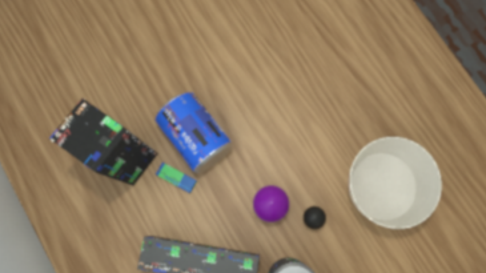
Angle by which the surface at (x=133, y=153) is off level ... 90 deg
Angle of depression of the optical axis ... 78 deg
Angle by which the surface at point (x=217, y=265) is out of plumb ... 90 deg
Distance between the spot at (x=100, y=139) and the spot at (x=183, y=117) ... 6 inches
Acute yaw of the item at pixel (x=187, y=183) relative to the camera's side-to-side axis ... 29 deg
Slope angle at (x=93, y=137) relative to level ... 0 deg
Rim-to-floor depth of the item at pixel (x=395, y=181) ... 3 inches
